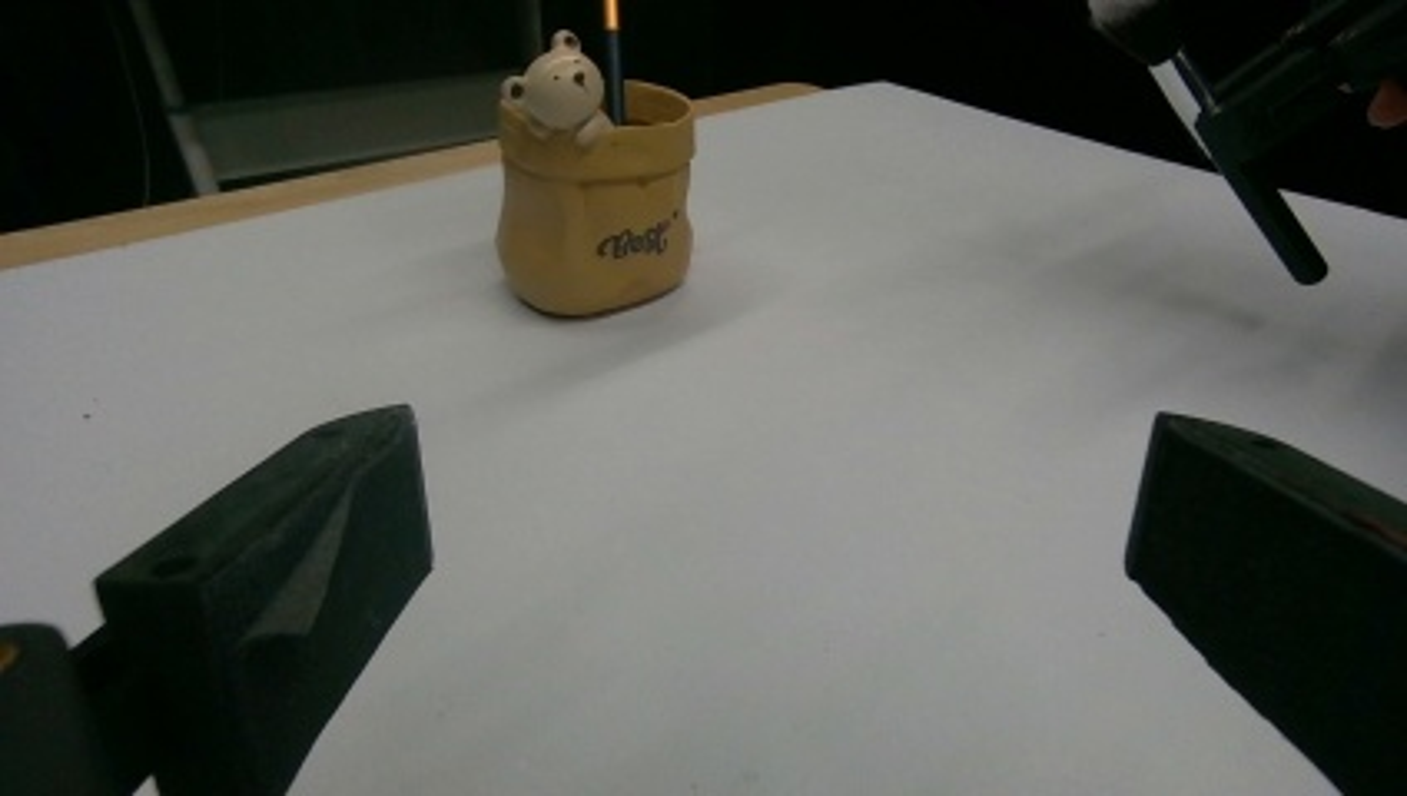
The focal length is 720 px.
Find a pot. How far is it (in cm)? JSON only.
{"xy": [595, 207], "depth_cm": 27.4}
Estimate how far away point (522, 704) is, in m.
0.167
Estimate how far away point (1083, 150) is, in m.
0.540
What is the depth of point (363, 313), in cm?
29.9
